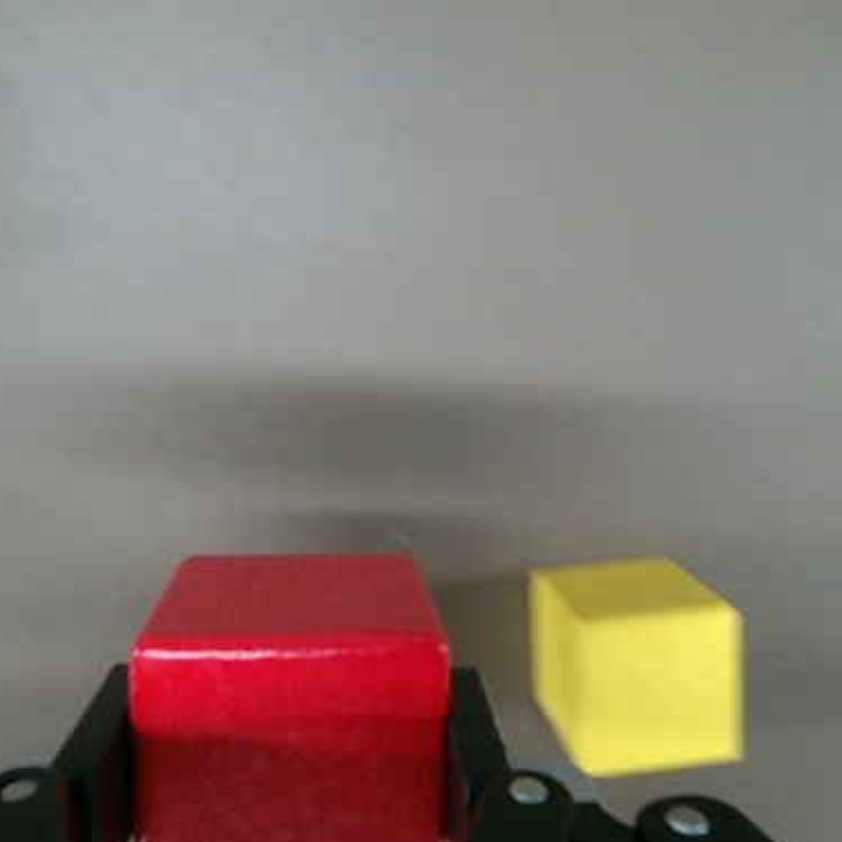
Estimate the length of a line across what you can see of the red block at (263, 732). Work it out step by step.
Real size ≈ 4.9 cm
Endpoints: (135, 732), (445, 732)
Size in the image = 445 - 135 = 310 px
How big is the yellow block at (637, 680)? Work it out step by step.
Real size ≈ 6.7 cm
Endpoints: (633, 561), (641, 771)
Size in the image = √((641 - 633)² + (771 - 561)²) = 210 px
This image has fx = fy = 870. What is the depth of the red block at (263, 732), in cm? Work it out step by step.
Distance from the camera = focal length · real size / size in the image = 870 · 4.9 / 310 = 13.8 cm
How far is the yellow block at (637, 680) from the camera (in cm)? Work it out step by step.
Distance from the camera = focal length · real size / size in the image = 870 · 6.7 / 210 = 27.8 cm
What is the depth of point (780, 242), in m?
0.294
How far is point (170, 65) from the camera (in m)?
0.273
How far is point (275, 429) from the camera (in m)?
0.290
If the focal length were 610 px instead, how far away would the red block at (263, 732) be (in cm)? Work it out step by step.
Distance from the camera = focal length · real size / size in the image = 610 · 4.9 / 310 = 9.6 cm
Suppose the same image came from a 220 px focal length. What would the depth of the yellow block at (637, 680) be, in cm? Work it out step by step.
Distance from the camera = focal length · real size / size in the image = 220 · 6.7 / 210 = 7.0 cm
